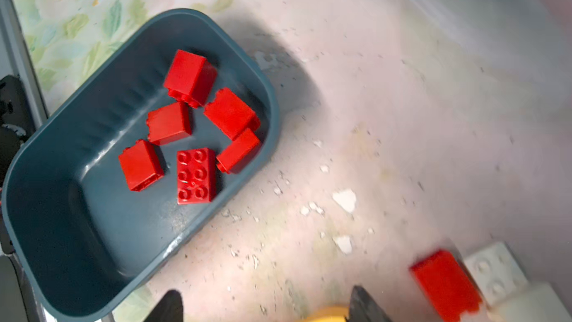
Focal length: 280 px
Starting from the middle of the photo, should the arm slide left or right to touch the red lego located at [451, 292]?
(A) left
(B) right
(B)
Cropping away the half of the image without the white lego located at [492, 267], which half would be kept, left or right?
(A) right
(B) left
(A)
